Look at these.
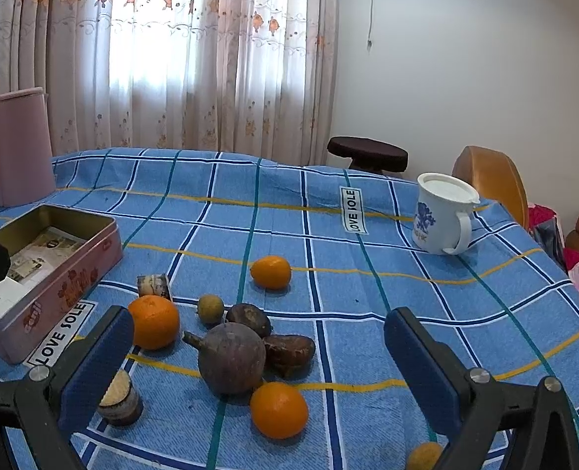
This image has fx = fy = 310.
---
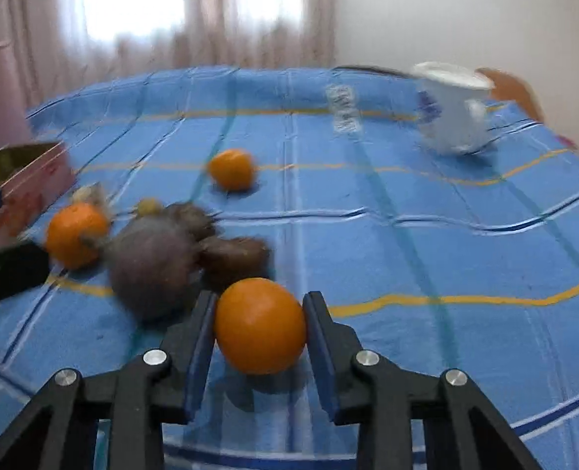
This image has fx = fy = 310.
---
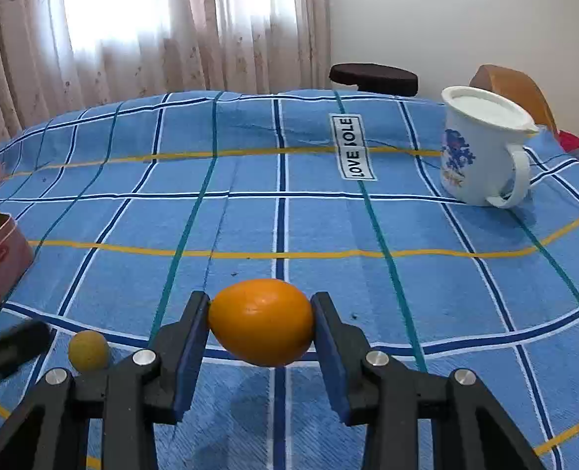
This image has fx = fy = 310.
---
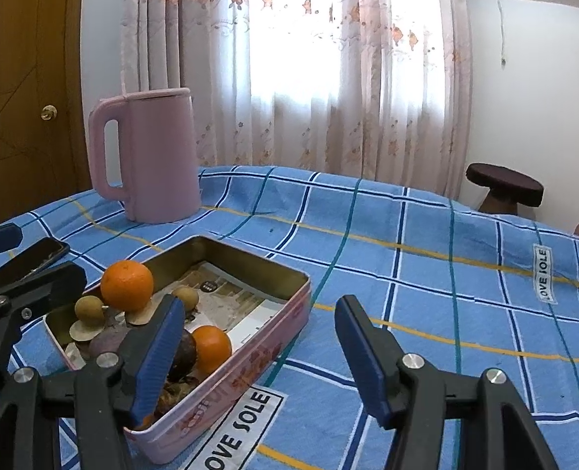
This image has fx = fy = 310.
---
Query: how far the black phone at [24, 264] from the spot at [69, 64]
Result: 883 mm
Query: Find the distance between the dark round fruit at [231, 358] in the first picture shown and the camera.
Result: 178 mm
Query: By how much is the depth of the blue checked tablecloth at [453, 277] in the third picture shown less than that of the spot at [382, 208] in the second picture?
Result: 29 mm
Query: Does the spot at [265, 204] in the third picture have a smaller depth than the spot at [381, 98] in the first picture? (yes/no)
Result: yes
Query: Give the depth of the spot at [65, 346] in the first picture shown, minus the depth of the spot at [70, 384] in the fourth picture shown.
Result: 128 mm
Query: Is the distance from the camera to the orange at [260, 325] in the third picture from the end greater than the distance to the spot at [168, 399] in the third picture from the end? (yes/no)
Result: yes
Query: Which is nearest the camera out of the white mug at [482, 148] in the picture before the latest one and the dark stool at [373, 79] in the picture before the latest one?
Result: the white mug
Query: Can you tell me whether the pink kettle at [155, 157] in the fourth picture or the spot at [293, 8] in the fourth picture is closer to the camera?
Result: the pink kettle at [155, 157] in the fourth picture
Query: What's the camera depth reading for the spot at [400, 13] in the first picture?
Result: 1895 mm
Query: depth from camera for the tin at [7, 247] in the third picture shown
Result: 171 mm
